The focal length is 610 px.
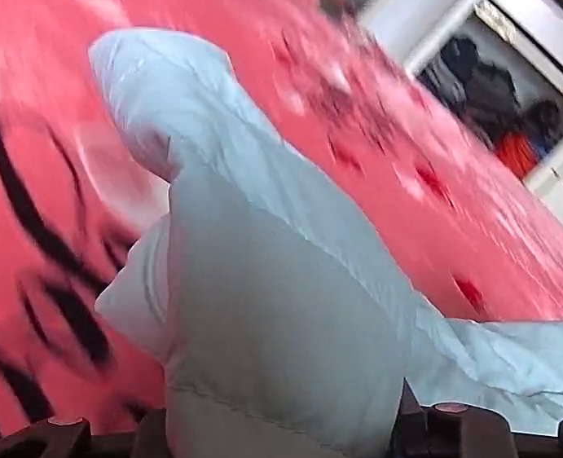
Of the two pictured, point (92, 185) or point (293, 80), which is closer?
point (92, 185)

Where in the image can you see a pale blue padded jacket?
(280, 288)

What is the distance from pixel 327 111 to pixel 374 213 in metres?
0.200

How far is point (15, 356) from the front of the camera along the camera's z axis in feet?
0.743

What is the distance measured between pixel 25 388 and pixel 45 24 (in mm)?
302

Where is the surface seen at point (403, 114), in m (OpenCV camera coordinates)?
(0.215, -0.204, 1.052)

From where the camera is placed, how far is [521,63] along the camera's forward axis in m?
2.430

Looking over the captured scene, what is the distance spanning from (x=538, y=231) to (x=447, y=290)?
2.330 ft

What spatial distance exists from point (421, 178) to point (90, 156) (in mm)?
529

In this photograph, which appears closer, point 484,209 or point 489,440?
point 489,440

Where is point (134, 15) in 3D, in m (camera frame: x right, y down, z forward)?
(-0.142, -0.202, 0.542)

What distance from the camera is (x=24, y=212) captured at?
28.5 cm

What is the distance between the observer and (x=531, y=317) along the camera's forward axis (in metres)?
0.683

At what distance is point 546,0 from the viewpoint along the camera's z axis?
2.208 m

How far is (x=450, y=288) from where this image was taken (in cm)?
56.5

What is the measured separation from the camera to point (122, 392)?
25.0 centimetres

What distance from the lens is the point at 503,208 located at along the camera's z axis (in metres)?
1.077

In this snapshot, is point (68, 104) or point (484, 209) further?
point (484, 209)
